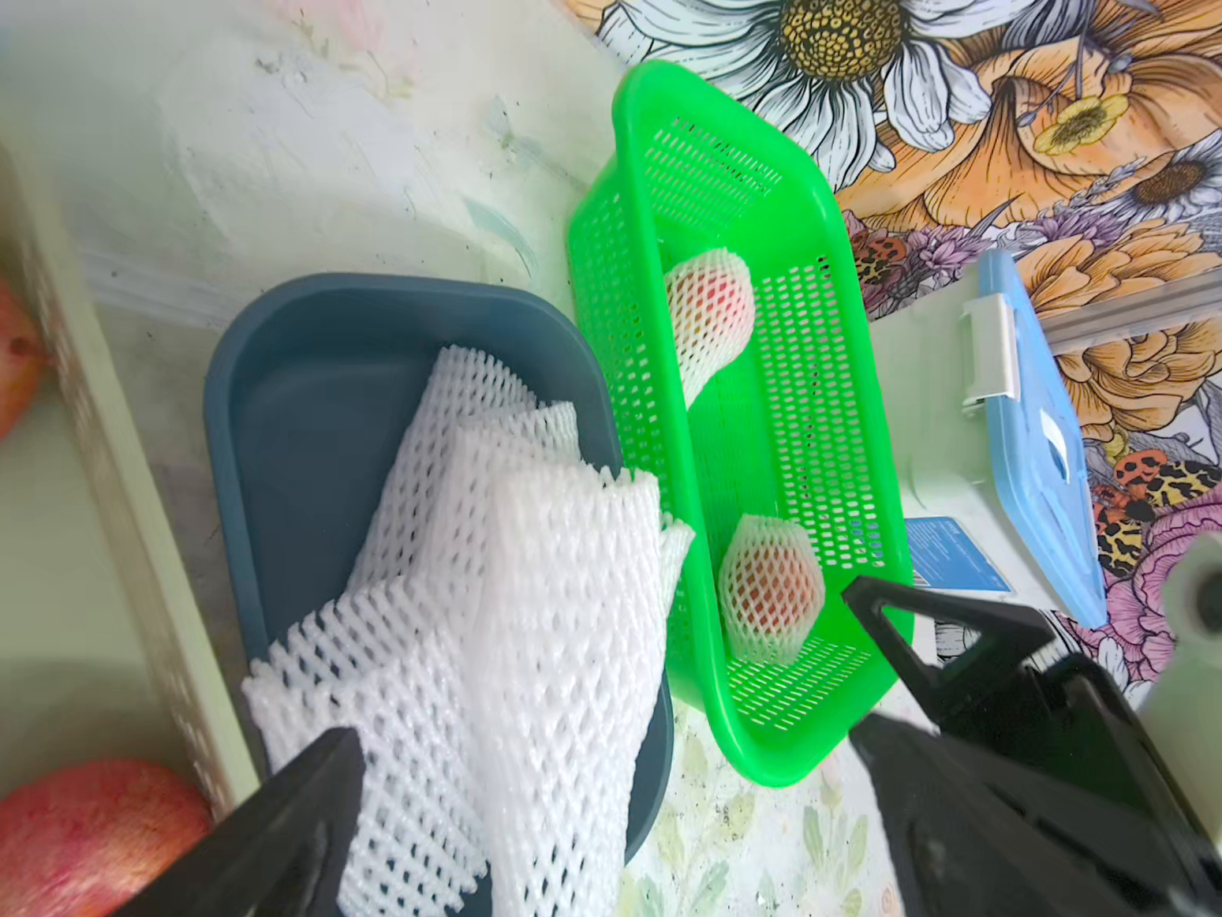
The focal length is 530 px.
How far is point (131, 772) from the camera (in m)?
0.151
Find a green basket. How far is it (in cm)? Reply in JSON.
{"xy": [775, 445], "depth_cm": 47.7}
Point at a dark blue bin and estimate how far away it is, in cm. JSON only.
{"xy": [323, 360], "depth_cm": 23.3}
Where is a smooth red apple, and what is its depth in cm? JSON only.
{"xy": [86, 833], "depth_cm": 13.5}
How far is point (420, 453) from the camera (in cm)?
23.6
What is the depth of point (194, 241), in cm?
21.8
